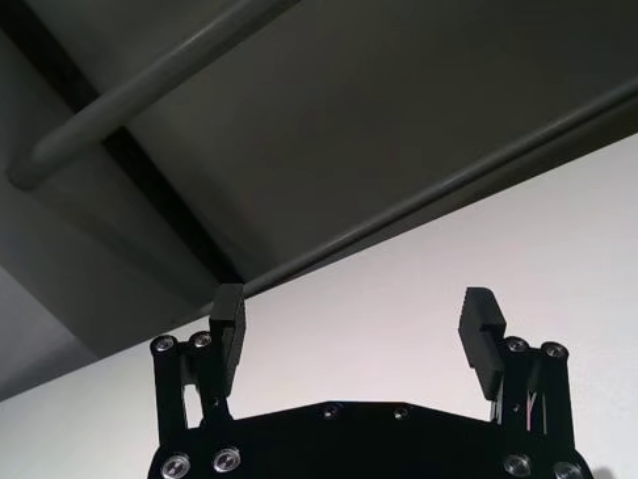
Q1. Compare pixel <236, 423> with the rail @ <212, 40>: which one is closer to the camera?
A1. pixel <236, 423>

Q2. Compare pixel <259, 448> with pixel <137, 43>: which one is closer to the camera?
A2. pixel <259, 448>

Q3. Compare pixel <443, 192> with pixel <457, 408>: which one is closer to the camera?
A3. pixel <457, 408>

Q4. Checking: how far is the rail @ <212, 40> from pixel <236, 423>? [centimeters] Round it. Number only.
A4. 63

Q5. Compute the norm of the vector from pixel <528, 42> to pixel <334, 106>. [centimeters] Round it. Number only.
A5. 33

